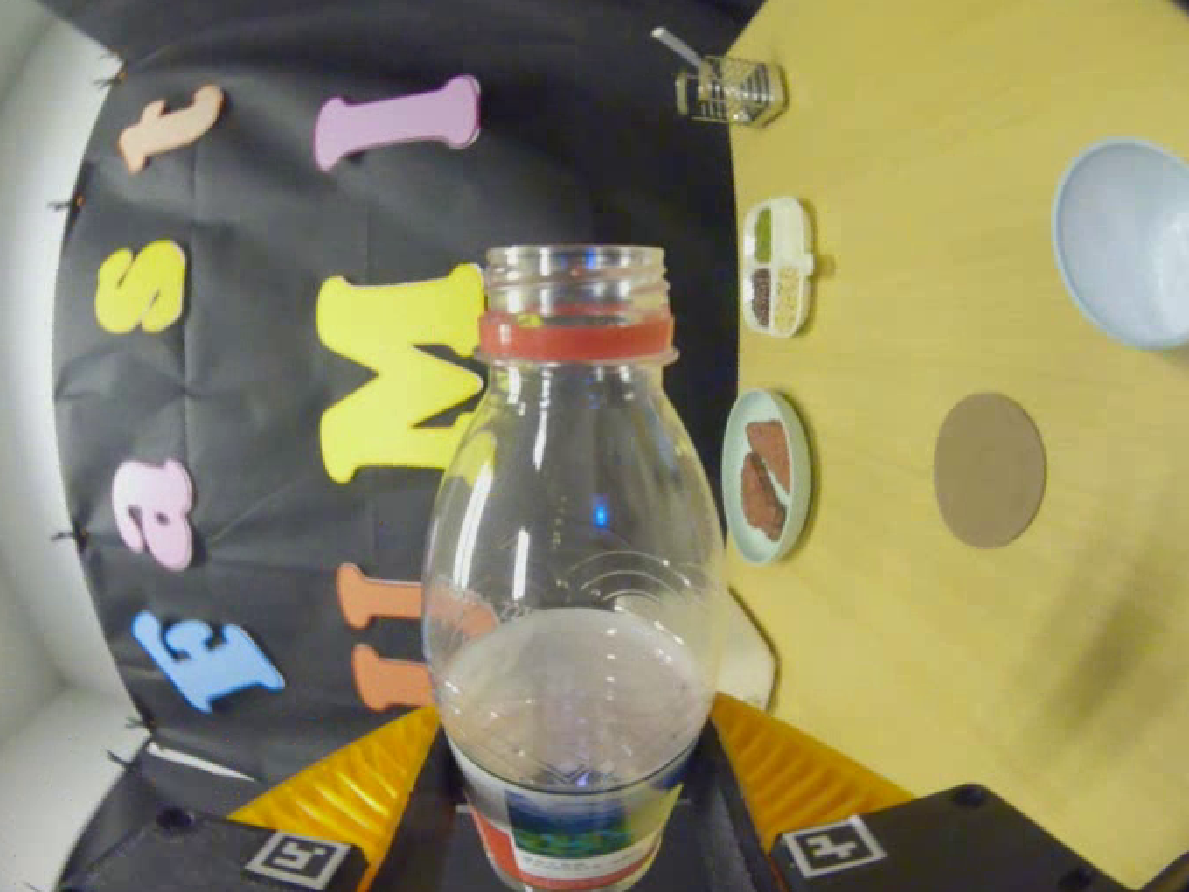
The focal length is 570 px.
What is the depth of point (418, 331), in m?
0.88
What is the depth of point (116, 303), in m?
0.94
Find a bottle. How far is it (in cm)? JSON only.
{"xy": [574, 597], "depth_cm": 9.0}
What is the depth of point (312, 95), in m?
0.81
